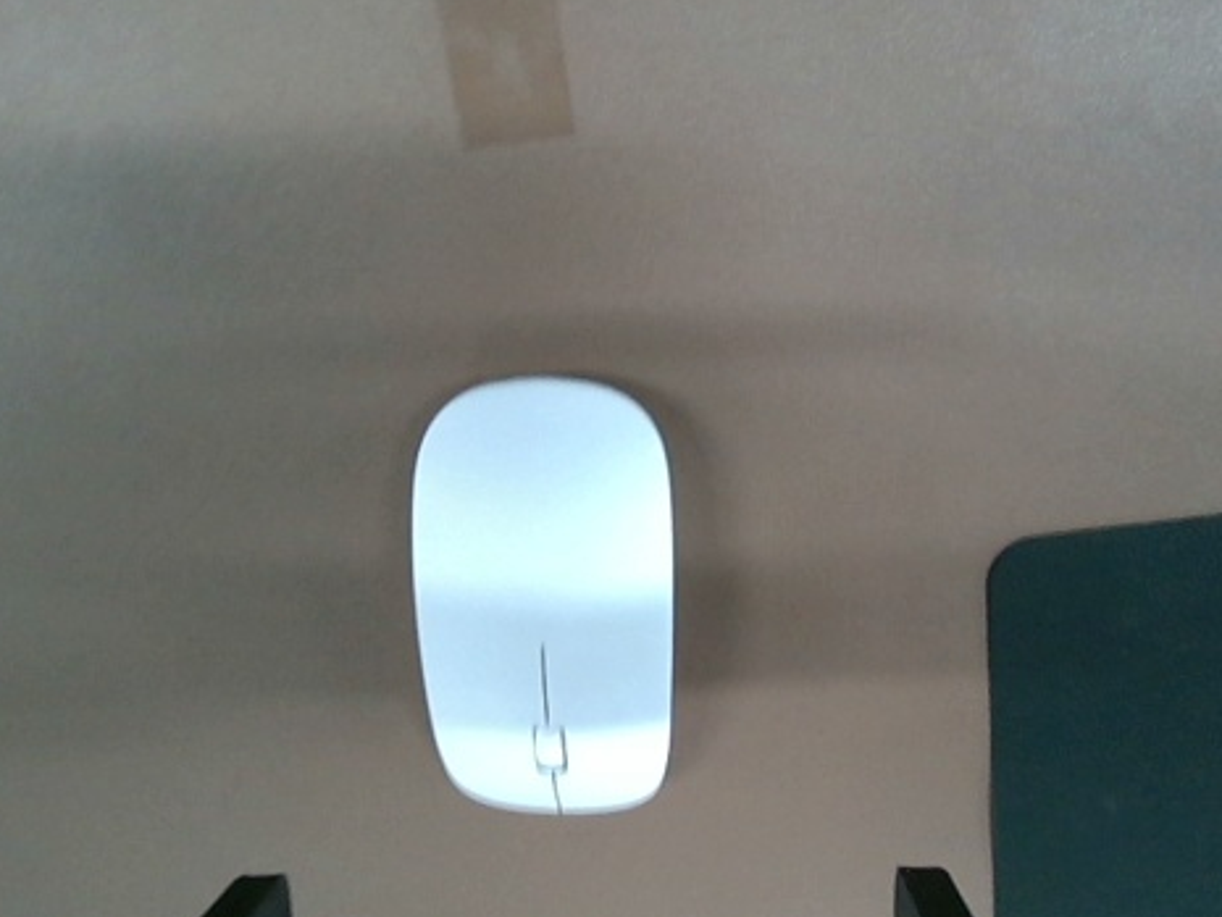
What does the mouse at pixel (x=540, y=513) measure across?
about 5.9 cm
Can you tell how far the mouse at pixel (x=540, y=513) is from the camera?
about 22.7 cm
